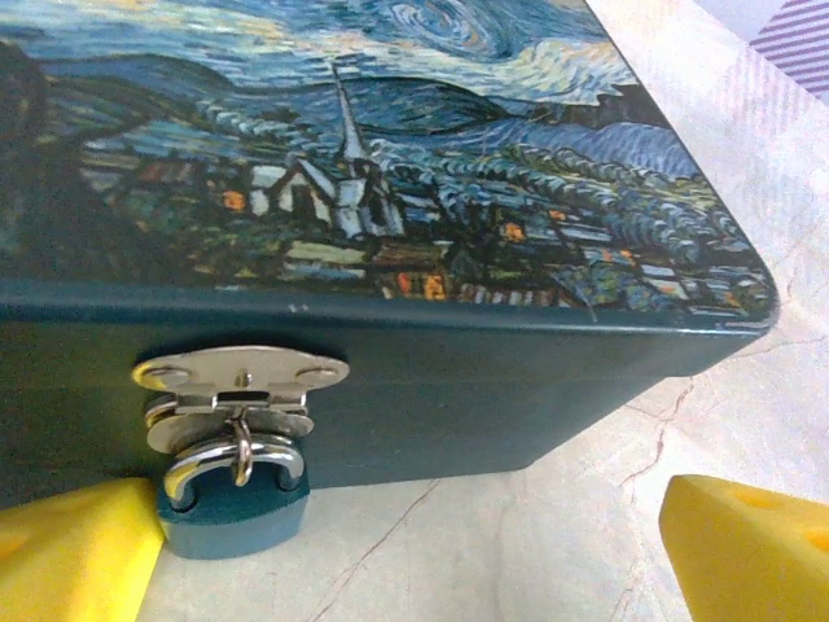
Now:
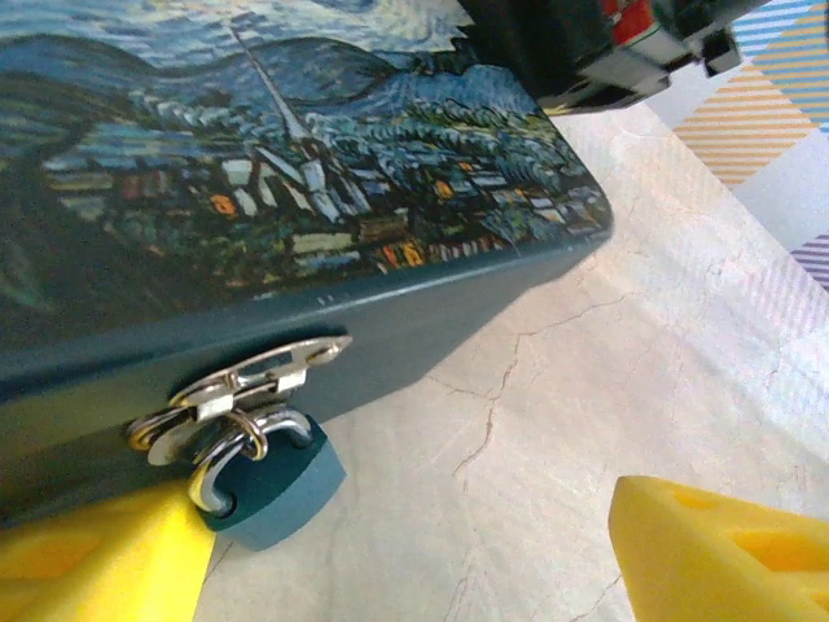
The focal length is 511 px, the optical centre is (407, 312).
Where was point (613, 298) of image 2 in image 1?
[811, 337]
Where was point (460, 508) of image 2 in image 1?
[627, 520]
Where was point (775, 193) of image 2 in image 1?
out of view
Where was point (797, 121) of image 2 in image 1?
out of view
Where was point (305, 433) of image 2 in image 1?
moved
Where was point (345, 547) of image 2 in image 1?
[513, 530]
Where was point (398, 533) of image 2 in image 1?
[563, 529]
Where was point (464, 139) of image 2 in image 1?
moved
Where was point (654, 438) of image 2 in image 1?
out of view
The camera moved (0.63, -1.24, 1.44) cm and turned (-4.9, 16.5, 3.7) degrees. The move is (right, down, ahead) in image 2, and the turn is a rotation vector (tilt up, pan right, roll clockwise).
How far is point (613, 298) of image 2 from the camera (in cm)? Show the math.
In image 1: (811, 337)
Lens distortion: small
Corrected for the turn = (811, 337) rotated by (4.9, -16.5, -3.7) degrees = (611, 275)
Parallax in y = 275 - 298 = -23 px
Pixels from centre = 275 - 312 = -37 px
Depth = (focal length * move down - pixels from centre * move ahead) / parallax = (511 * (-1.24) - (-37) * 1.44) / (-23) = (-633.64 - (-53.28)) / (-23) = -580.36 / (-23) = 25.2 cm
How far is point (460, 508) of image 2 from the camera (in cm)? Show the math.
In image 1: (627, 520)
Lens distortion: small
Corrected for the turn = (627, 520) rotated by (4.9, -16.5, -3.7) degrees = (474, 448)
Parallax in y = 448 - 508 = -60 px
Pixels from centre = 448 - 312 = 136 px
Depth = (focal length * move down - pixels from centre * move ahead) / parallax = (511 * (-1.24) - 136 * 1.44) / (-60) = (-633.64 - 195.84) / (-60) = -829.48 / (-60) = 13.8 cm
